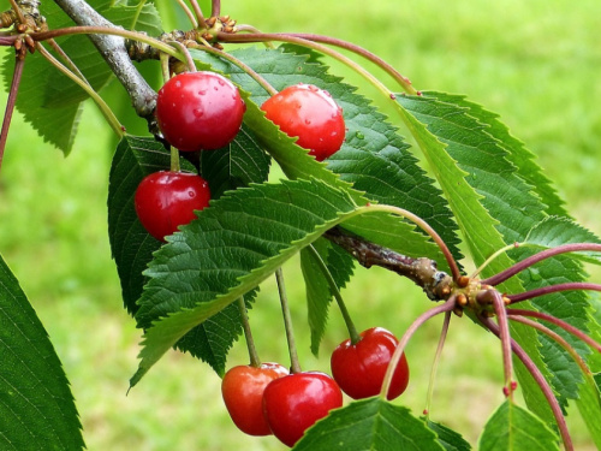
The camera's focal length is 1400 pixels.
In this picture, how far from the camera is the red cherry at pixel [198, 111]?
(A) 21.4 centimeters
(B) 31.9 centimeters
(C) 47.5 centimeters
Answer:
(B) 31.9 centimeters
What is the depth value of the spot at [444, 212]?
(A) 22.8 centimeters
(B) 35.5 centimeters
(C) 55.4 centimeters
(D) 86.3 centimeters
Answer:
(B) 35.5 centimeters
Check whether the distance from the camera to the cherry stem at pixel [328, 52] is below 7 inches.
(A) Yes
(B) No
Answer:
(B) No
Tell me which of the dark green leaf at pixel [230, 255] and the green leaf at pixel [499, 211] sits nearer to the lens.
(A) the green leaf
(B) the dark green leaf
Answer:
(B) the dark green leaf
